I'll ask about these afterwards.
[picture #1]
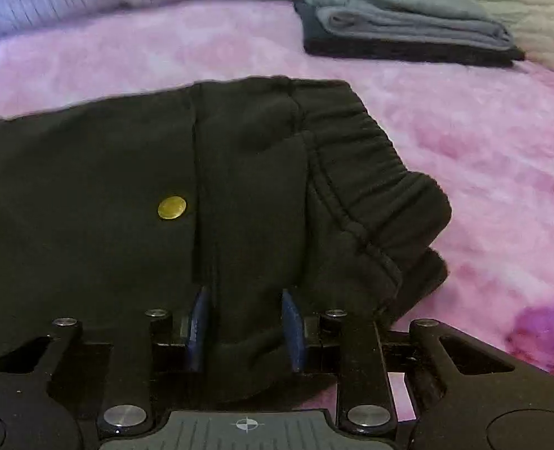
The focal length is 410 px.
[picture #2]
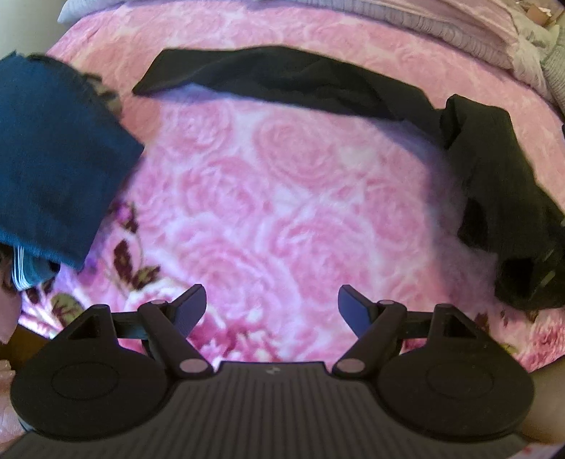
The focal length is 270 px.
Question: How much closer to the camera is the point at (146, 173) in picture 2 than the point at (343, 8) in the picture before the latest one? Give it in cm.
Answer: 16.7 cm

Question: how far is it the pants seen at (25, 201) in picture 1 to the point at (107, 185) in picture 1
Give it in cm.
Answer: 4.3 cm

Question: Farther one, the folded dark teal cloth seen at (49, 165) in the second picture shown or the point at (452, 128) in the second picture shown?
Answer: The point at (452, 128) in the second picture shown

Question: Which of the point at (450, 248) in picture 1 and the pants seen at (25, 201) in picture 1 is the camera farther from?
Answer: The point at (450, 248) in picture 1

